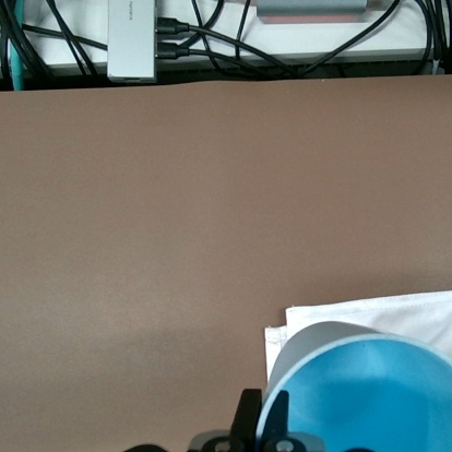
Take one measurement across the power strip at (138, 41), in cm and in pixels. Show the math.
Physical size ≈ 4.1 cm
Opposite edges: (107, 41), (156, 41)
Apparent size = 156 − 107 = 49 px
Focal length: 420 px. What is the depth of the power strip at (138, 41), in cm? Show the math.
Depth = focal length × physical size / apparent size = 420 × 4.1 / 49 = 35.1 cm
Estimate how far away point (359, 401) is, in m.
0.202
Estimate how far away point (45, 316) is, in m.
0.330
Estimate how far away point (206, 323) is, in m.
0.334
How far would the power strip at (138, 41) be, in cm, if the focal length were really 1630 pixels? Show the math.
Depth = focal length × physical size / apparent size = 1630 × 4.1 / 49 = 136.4 cm
